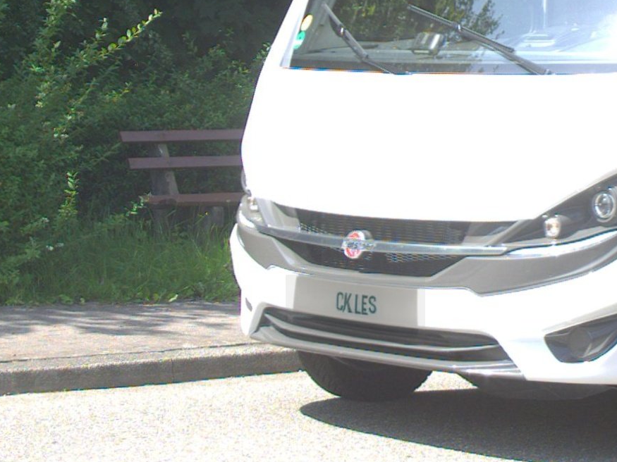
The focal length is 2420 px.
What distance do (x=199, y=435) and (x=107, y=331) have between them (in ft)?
6.79

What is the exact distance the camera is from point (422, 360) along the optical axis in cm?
1010

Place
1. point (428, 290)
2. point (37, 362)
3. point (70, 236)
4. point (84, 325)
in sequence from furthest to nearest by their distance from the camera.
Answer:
point (70, 236), point (84, 325), point (37, 362), point (428, 290)

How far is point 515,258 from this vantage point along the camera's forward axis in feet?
28.9

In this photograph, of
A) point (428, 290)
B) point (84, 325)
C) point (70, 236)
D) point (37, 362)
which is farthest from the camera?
point (70, 236)

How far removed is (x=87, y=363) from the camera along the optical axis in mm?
10147

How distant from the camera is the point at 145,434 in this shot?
885cm

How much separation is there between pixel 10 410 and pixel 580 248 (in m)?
2.43

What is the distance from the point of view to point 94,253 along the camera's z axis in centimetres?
1224

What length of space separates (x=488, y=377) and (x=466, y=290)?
4.22 feet

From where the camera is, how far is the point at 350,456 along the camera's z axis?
8.62 meters

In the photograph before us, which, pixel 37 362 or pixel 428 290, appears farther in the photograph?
pixel 37 362

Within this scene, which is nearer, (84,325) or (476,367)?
(476,367)

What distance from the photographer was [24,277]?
38.8ft

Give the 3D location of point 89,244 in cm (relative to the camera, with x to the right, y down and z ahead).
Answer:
(-112, 6, 1231)

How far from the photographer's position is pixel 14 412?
9.45 m

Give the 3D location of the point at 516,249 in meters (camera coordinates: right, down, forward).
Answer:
(0.75, 0.07, 8.73)

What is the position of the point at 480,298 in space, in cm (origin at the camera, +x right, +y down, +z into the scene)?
(64, 25, 898)

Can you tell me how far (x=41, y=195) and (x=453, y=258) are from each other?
11.0 feet

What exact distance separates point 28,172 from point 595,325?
4170 millimetres

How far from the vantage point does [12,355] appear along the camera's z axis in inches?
403

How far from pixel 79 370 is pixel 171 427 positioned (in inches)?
37.3
